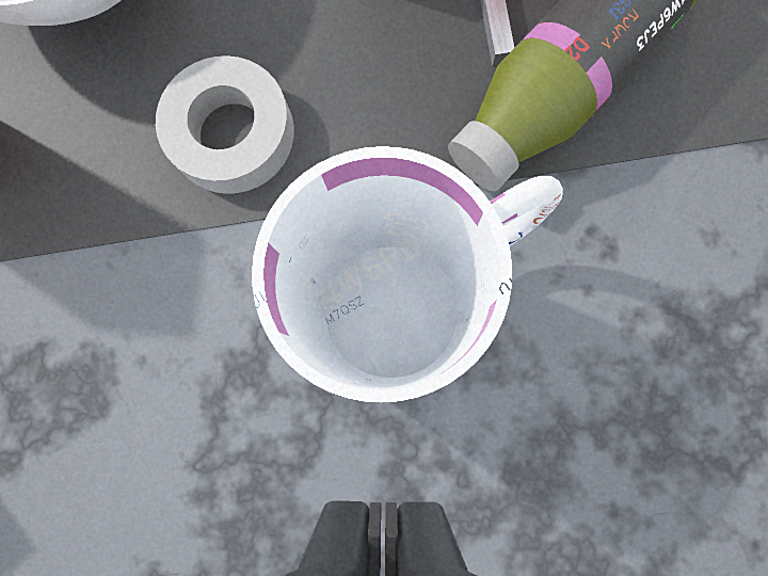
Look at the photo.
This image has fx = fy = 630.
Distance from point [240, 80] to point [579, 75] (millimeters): 154 mm
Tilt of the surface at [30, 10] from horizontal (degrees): 81°
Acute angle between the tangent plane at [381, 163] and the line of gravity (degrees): 1°
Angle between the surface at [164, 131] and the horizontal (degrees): 0°
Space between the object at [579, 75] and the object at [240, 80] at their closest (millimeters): 76 mm
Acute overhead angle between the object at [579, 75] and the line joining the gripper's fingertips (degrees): 48°
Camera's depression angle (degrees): 80°
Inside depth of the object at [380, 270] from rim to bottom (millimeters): 97 mm
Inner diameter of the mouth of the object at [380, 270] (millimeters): 74 mm
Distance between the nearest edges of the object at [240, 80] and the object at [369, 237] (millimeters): 52 mm
